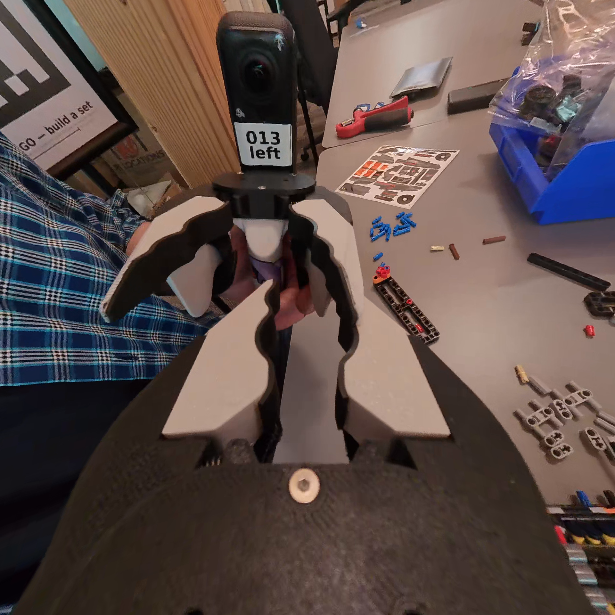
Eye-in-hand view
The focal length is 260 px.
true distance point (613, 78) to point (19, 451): 60.6 cm.
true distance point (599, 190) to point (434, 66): 60.3 cm.
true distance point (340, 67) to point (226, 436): 121.6 cm.
